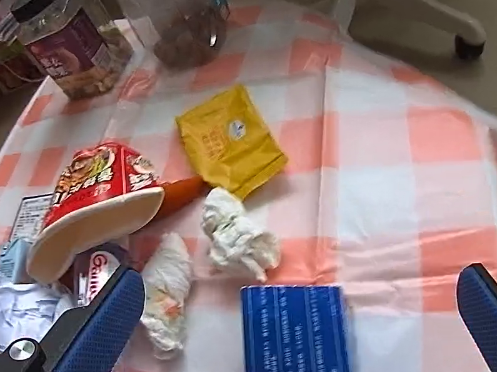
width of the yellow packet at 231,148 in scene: 0.07 meters
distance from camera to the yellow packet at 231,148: 0.32 meters
